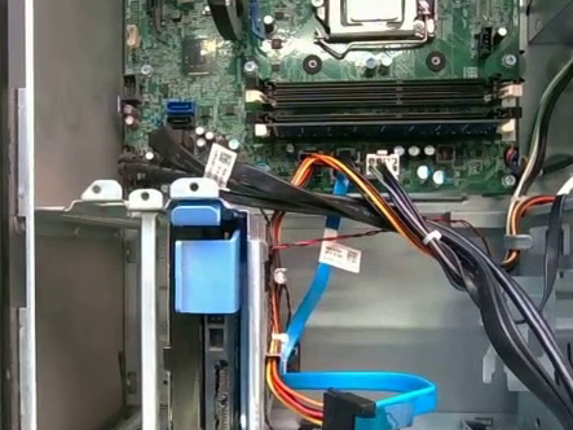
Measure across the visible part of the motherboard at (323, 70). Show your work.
Physical size ≈ 24.4 cm
Edges: (124, 70), (520, 70)
Size in pixels = 520 - 124 = 396 px
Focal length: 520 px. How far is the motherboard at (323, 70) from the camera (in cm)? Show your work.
Distance = focal length * physical size / size in pixels = 520 * 24.4 / 396 = 32.0 cm
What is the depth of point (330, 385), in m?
0.228
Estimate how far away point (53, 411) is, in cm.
23.4
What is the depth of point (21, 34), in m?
0.176
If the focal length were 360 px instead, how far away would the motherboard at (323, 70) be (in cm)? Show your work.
Distance = focal length * physical size / size in pixels = 360 * 24.4 / 396 = 22.2 cm
